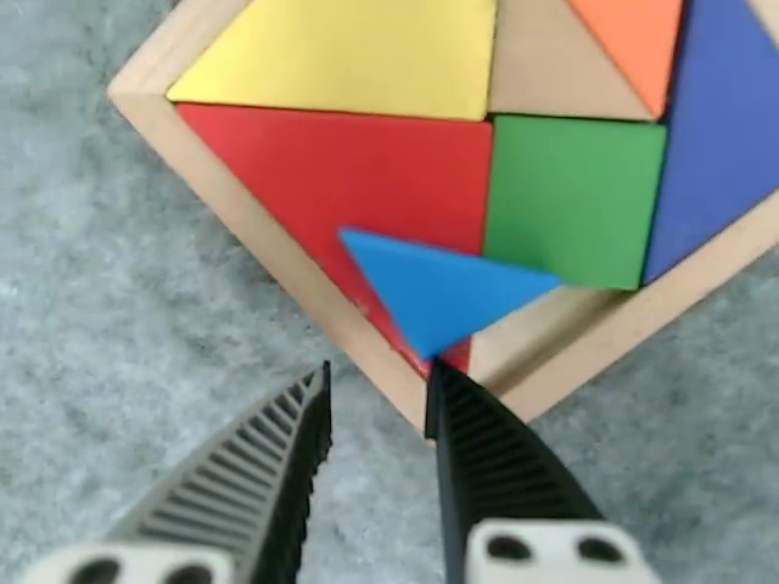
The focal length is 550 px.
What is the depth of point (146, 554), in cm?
7.1
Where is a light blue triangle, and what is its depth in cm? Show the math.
Pixel: (440, 293)
Edge pixels: (428, 358), (452, 252)
Size in the image = sqrt((452 - 428)^2 + (358 - 252)^2) = 109 px
True size: about 2.5 cm
Distance = focal length * true size / size in the image = 550 * 2.5 / 109 = 12.6 cm
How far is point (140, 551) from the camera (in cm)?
7.1
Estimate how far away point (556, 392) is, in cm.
12.6
